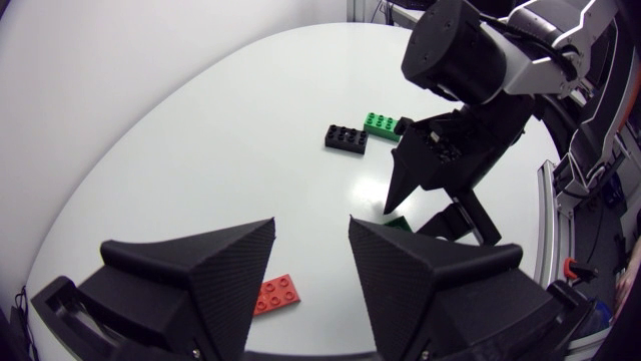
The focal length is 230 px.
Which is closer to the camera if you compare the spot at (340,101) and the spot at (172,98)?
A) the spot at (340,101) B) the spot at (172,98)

A

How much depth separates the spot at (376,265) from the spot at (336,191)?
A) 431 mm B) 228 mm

B

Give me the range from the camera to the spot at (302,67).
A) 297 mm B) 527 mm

B

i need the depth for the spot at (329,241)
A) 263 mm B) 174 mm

A

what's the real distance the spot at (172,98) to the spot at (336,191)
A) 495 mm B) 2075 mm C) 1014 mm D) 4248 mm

A

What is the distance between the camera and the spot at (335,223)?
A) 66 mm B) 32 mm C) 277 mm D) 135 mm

C

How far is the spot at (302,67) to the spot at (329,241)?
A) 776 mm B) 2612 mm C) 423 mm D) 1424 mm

C

